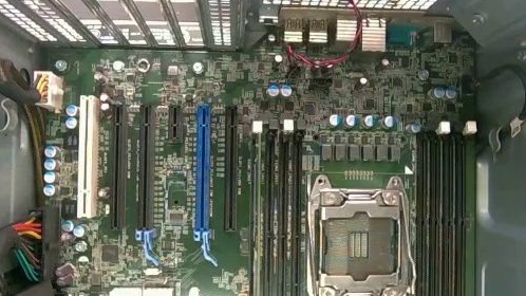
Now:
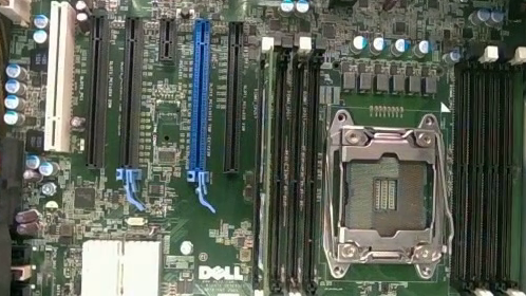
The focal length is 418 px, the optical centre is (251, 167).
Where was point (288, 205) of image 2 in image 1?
[278, 256]
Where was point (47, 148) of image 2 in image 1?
[79, 215]
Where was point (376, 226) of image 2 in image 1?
[351, 272]
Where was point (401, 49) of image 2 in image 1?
[370, 124]
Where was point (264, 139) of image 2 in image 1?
[256, 201]
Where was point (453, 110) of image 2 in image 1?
[415, 172]
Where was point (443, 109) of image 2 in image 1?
[406, 171]
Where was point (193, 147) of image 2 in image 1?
[198, 209]
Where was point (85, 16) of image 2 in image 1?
[107, 105]
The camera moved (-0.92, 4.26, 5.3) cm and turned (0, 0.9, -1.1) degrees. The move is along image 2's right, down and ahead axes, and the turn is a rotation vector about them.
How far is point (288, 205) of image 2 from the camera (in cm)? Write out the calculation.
Match in image 1: (278, 256)
Lens distortion: small
Corrected for the turn = (278, 256) rotated by (0, -0.9, 1.1) degrees = (270, 256)
Shift in y = 256 - 205 = 51 px
Pixels from centre = 256 - 167 = 89 px
Depth = (focal length * move down - pixels from centre * move ahead) / shift = (418 * 4.26 - 89 * 5.3) / 51 = (1780.68 - 471.7) / 51 = 1308.98 / 51 = 25.7 cm
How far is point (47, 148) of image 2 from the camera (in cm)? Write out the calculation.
Match in image 1: (79, 215)
Lens distortion: small
Corrected for the turn = (79, 215) rotated by (0, -0.9, 1.1) degrees = (70, 212)
Shift in y = 212 - 148 = 64 px
Pixels from centre = 212 - 167 = 45 px
Depth = (focal length * move down - pixels from centre * move ahead) / shift = (418 * 4.26 - 45 * 5.3) / 64 = (1780.68 - 238.5) / 64 = 1542.18 / 64 = 24.1 cm
